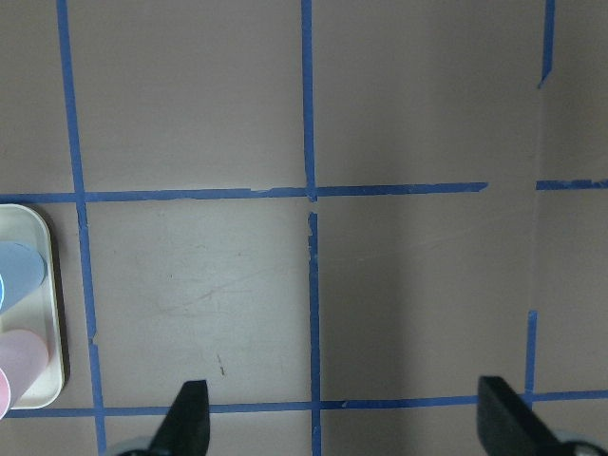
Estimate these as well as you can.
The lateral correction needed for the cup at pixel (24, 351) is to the left.
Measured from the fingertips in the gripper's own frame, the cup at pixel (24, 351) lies 11.6 inches to the left, 3.7 inches down and 10.6 inches forward.
